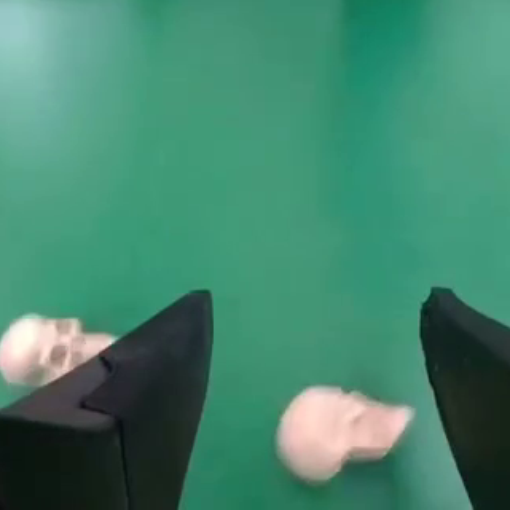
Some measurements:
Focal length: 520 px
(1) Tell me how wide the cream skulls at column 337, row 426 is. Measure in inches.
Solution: 1.1 inches.
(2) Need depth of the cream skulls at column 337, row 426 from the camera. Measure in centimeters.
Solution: 13.1 centimeters.
